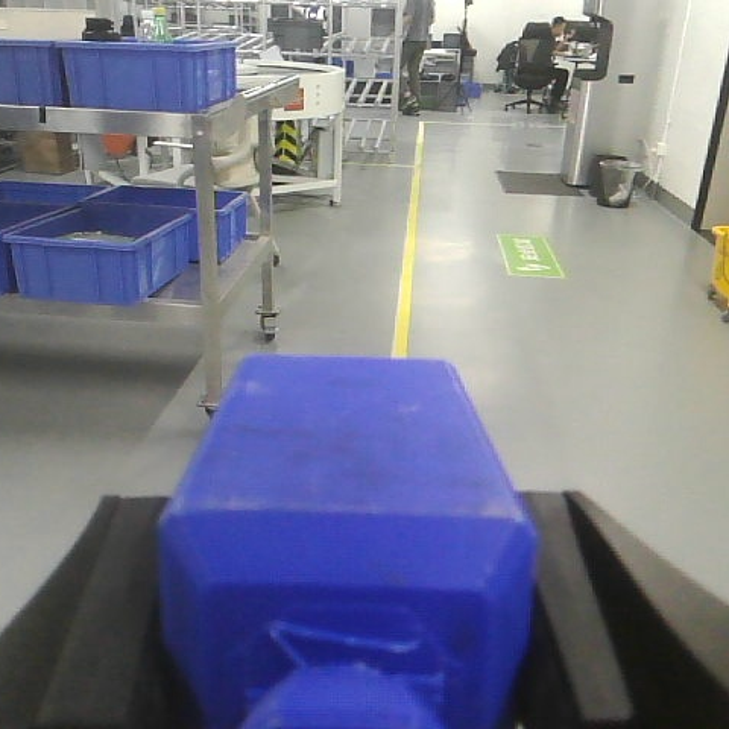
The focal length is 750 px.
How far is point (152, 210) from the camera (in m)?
2.361
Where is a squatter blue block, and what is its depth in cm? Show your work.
Location: (350, 539)
Opposite edges: (160, 542), (535, 542)
Size in the image = 535 - 160 = 375 px
Actual size ≈ 3.9 cm
Distance from the camera = focal length · actual size / size in the image = 750 · 3.9 / 375 = 7.8 cm
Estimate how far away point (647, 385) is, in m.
2.492
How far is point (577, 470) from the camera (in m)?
2.003
